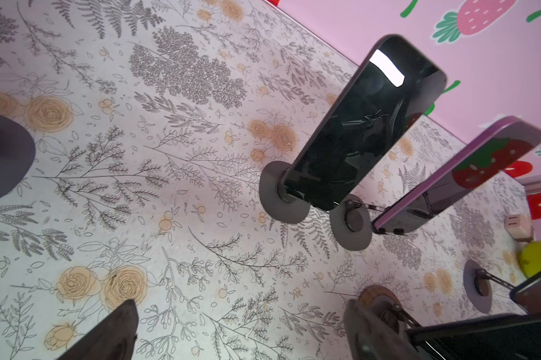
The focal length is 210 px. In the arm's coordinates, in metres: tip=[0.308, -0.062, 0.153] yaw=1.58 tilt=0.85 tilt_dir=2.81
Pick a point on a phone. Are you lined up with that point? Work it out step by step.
Phone: at (396, 85)
Going straight down, the gripper lands at: (191, 285)
Error right in the picture ≈ 0.129 m
Error up in the picture ≈ 0.147 m
Picture right, in the arm's axes = (cos(yaw), sin(yaw)) = (cos(1.58), sin(1.58)) = (-0.009, 1.000)
Picture up, in the arm's axes = (-sin(yaw), cos(yaw)) = (-1.000, -0.009)
Move = error right * picture right + error up * picture up = 0.129 * (-0.009, 1.000) + 0.147 * (-1.000, -0.009) = (-0.148, 0.128) m
New position = tip + move = (0.308, -0.062) + (-0.148, 0.128) = (0.160, 0.066) m
Distance to move = sqrt((-0.148)^2 + 0.128^2) = 0.196 m
Lined up (within 0.02 m)? 0.196 >= 0.02, so no
